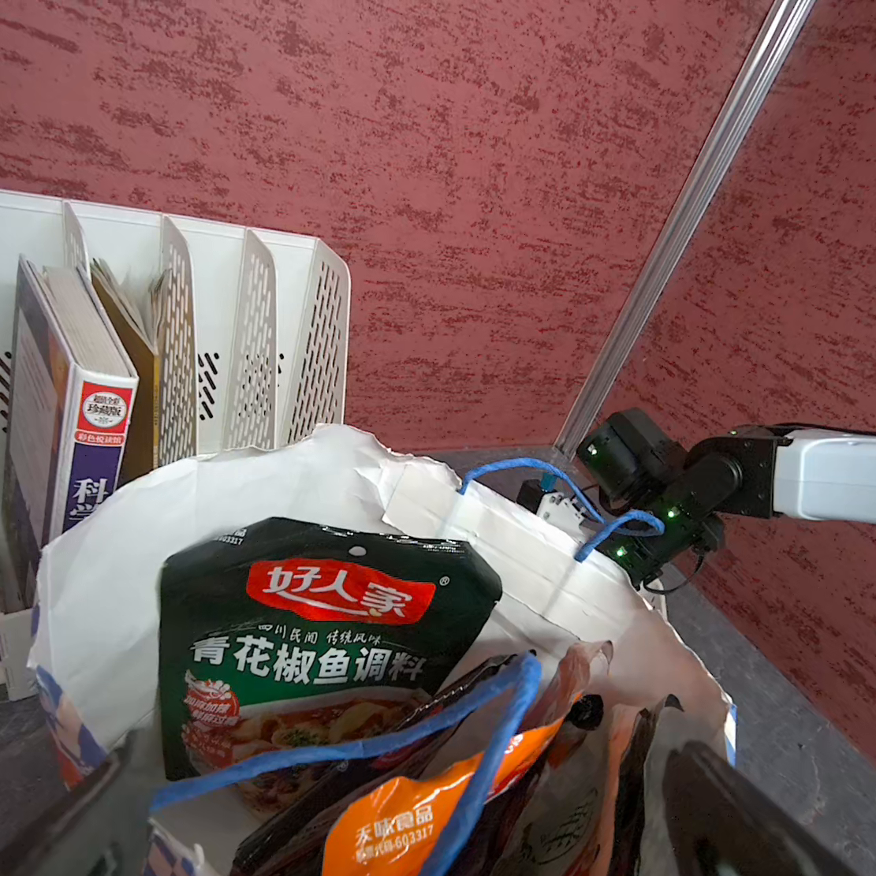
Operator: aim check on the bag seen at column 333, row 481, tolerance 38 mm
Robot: nope
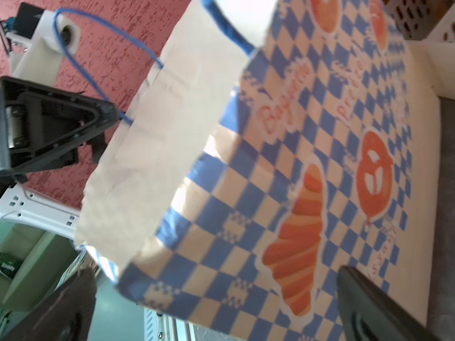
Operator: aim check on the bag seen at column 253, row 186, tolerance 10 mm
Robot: nope
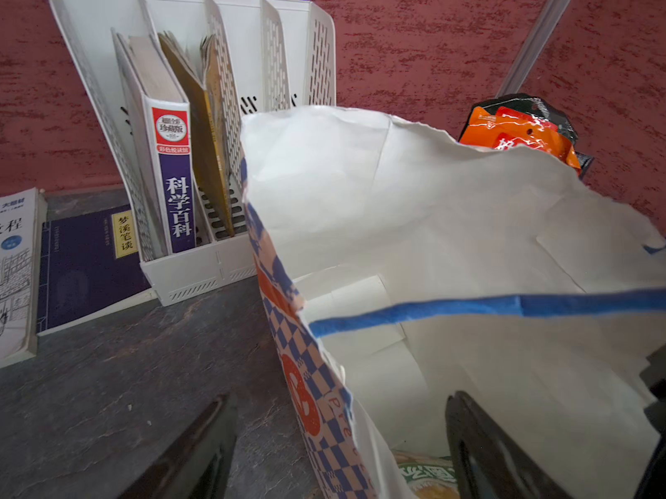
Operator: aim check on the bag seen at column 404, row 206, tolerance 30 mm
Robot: nope
